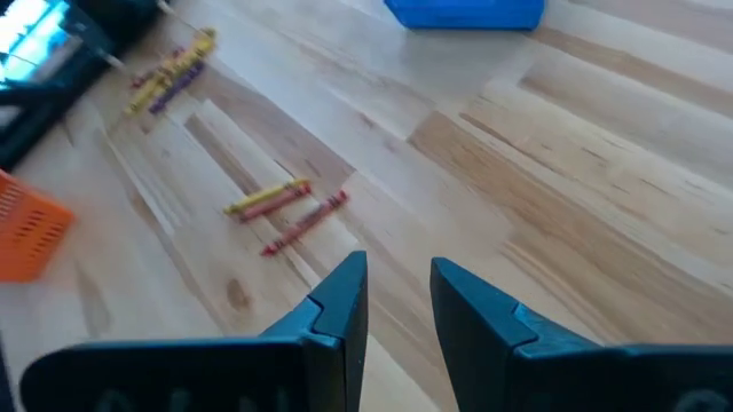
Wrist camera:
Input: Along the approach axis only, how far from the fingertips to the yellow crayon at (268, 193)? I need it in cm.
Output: The yellow crayon at (268, 193) lies ahead of the gripper tips, along the gripper axis, by 23.3 cm.
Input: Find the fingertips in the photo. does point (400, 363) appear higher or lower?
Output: In the photo, point (400, 363) appears lower than the fingertips.
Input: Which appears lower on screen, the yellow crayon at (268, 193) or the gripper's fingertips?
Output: In the photo, the gripper's fingertips appear lower than the yellow crayon at (268, 193).
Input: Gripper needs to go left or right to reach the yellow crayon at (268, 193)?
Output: The side of the gripper that the yellow crayon at (268, 193) is on is the left.
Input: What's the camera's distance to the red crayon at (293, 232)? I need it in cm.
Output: The red crayon at (293, 232) has a depth from the camera of 32.9 cm.
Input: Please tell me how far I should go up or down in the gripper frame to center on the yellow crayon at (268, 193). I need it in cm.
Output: The TCP, moving up or down in the gripper's own frame to center on the yellow crayon at (268, 193), needs to go 5.6 cm down.
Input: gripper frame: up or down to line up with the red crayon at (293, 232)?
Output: In gripper coordinates, the vertical direction toward the red crayon at (293, 232) is down.
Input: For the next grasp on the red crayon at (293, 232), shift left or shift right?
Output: In this image, the red crayon at (293, 232) sits on the gripper's left.
